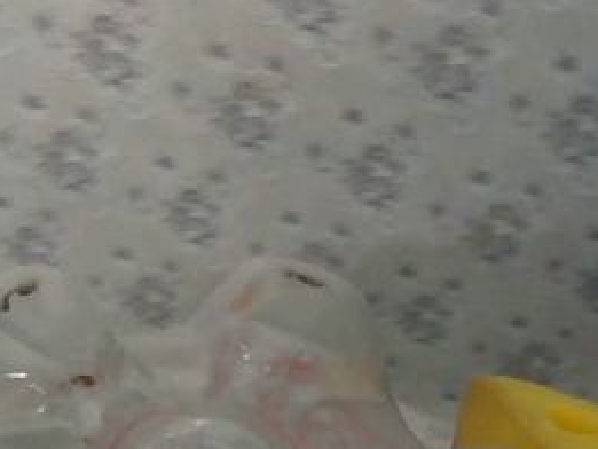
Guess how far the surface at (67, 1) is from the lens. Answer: 0.461m from the camera.
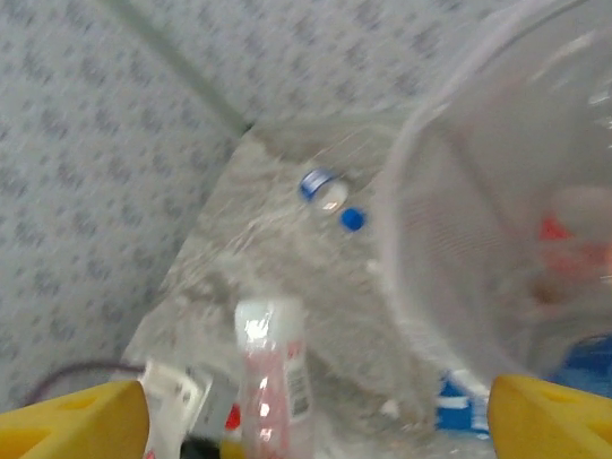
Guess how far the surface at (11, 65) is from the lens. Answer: 0.679m from the camera.
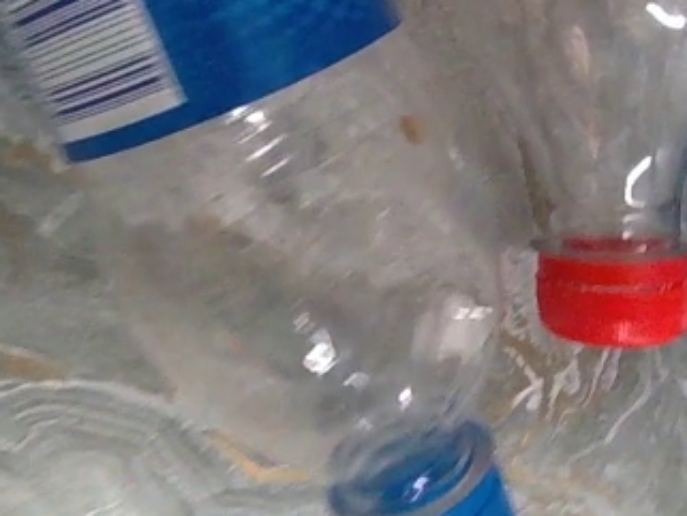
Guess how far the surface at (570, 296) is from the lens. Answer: 0.163m from the camera.
